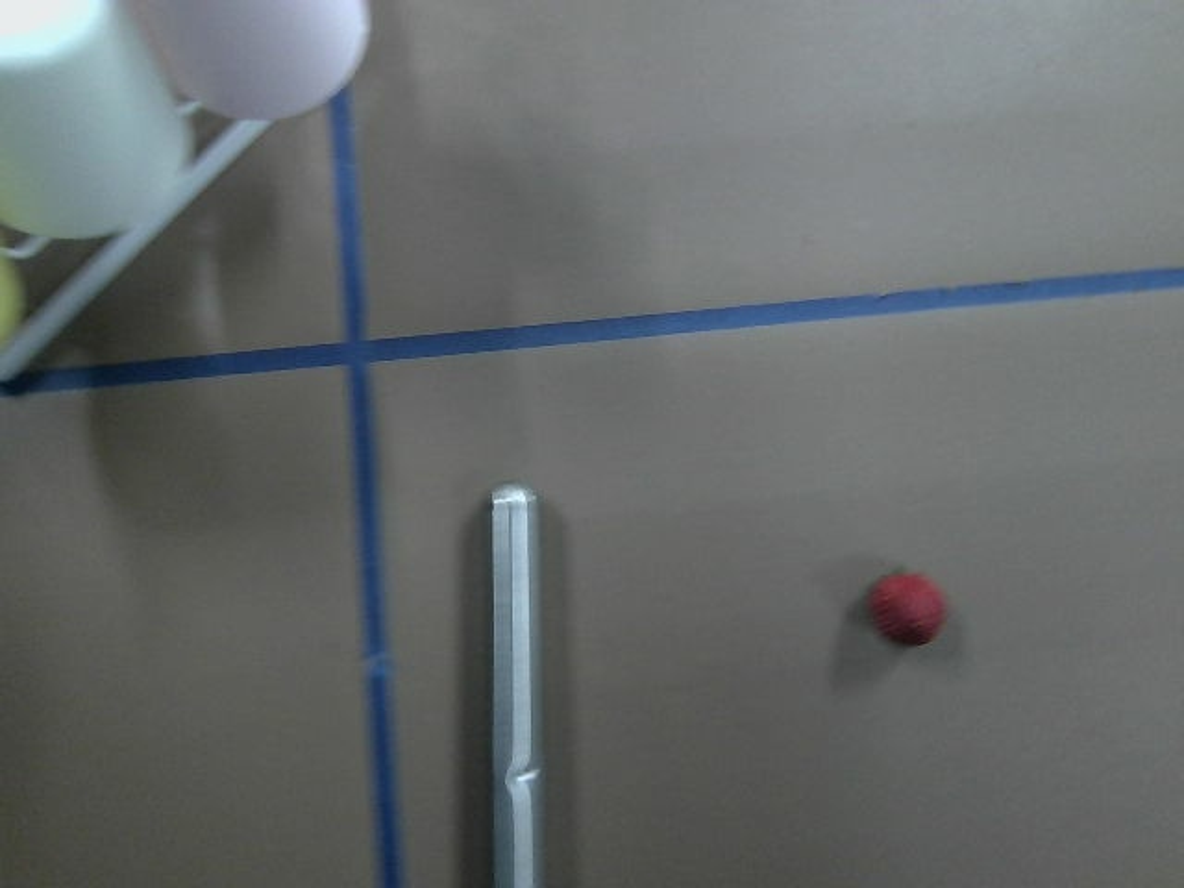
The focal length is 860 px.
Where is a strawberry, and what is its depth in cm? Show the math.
Pixel: (907, 602)
Opposite edges: (870, 608), (946, 608)
Span in the image = 946 − 870 = 76 px
True span ≈ 3.0 cm
Distance = focal length × true span / span in the image = 860 × 3.0 / 76 = 33.9 cm
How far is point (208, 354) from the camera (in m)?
0.38
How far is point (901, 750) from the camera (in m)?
0.37
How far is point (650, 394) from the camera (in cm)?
38.0
